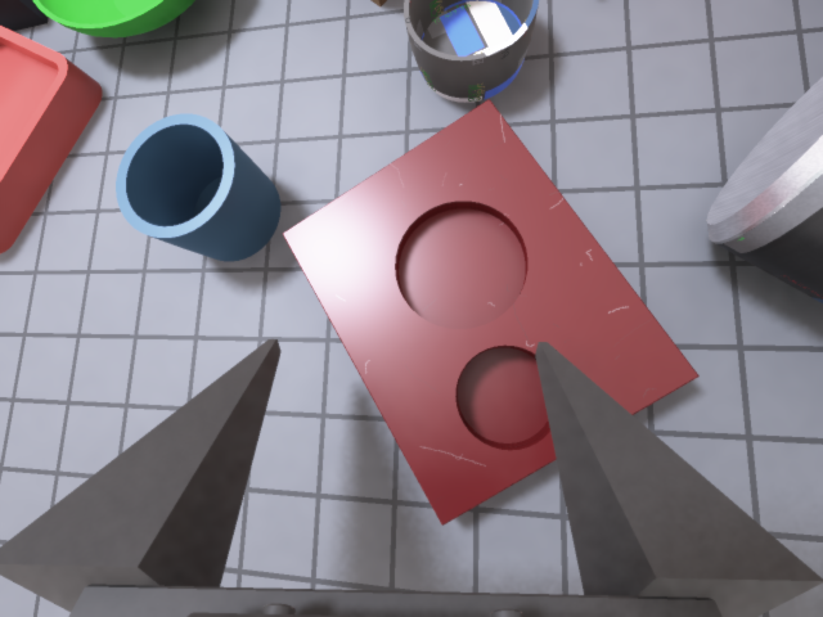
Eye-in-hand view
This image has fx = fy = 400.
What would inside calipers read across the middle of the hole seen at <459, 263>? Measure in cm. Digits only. 5
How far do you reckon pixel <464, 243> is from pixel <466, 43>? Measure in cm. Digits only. 9
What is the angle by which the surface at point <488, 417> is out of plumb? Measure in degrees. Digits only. 90
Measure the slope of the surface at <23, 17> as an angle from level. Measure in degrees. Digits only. 90
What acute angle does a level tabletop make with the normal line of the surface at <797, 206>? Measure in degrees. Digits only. 29
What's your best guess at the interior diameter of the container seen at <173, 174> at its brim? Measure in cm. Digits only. 4
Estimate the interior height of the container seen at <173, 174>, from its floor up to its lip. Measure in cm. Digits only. 3
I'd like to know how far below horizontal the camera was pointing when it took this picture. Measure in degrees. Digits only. 77
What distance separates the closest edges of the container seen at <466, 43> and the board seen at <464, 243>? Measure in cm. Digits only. 1
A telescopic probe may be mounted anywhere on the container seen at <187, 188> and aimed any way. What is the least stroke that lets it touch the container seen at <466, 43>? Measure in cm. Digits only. 8
